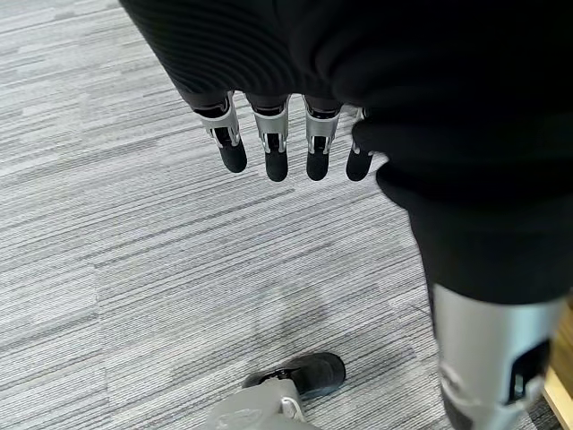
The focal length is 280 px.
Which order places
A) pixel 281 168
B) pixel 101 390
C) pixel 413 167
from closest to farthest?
pixel 413 167, pixel 281 168, pixel 101 390

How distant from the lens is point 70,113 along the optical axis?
0.797 meters

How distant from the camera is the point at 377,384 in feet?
1.781

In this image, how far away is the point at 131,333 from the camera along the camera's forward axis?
561 mm

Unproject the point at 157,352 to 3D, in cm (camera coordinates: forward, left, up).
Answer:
(54.9, 26.4, -23.7)

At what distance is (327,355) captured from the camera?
1.810 ft

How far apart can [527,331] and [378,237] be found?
2.043 ft

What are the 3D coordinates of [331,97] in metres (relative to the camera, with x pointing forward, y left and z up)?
(0.096, -0.013, 0.046)

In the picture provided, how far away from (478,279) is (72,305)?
727 millimetres

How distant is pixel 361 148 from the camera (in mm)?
76

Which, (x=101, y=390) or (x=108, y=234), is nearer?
(x=101, y=390)

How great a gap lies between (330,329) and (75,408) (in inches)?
19.36

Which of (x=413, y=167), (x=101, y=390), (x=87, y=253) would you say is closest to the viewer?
(x=413, y=167)

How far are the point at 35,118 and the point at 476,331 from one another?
110.3cm

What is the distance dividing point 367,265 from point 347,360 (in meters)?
0.206

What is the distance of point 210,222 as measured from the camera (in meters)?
0.670

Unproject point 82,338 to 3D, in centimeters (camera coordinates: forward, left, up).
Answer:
(55.4, 41.3, -21.0)

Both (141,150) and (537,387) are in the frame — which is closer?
(537,387)

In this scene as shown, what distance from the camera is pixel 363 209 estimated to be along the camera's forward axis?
0.702 meters

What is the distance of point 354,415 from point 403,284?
280 mm

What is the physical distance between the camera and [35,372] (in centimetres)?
52.6

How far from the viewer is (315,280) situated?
621 mm

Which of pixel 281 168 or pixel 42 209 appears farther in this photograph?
pixel 42 209
